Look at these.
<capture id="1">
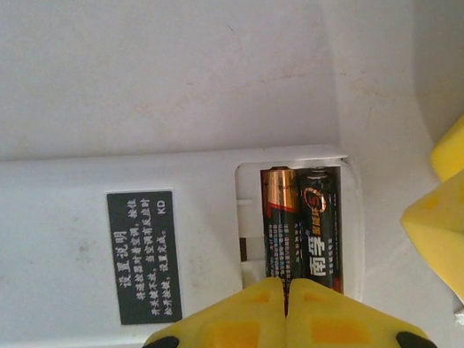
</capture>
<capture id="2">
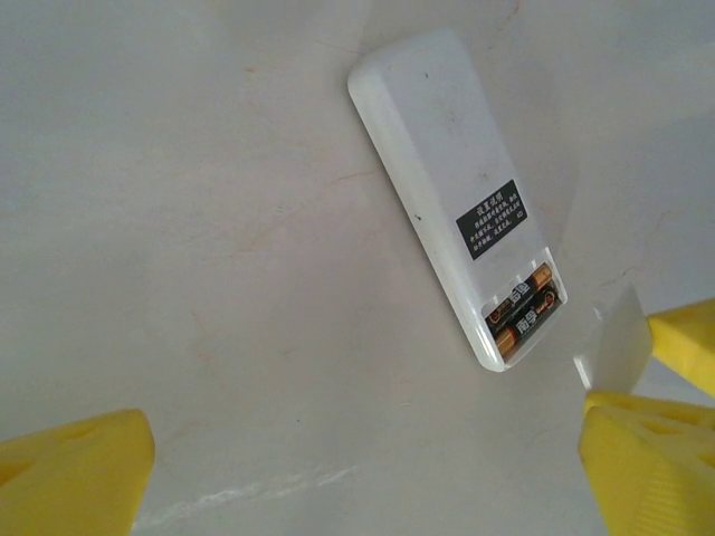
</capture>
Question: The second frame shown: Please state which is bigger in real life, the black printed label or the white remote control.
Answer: The white remote control

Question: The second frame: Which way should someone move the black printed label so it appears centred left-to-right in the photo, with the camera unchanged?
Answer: Left

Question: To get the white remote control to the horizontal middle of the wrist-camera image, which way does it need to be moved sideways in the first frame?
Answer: Right

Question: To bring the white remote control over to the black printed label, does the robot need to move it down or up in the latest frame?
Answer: Down

